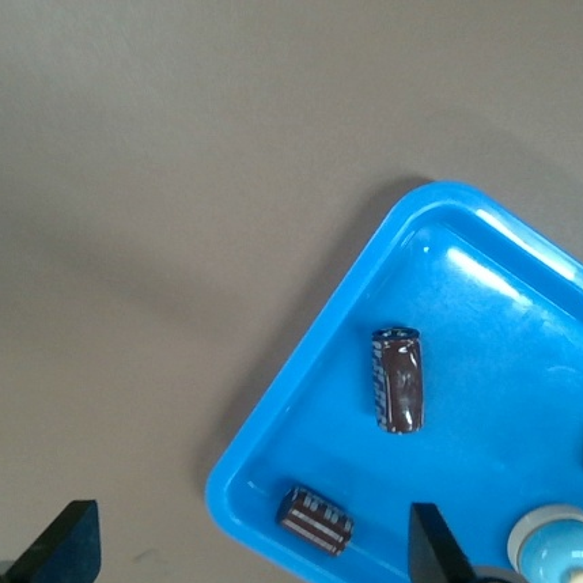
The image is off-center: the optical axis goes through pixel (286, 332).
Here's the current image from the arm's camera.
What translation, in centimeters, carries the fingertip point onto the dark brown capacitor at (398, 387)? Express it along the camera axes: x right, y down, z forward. (7.7, -2.9, 15.2)
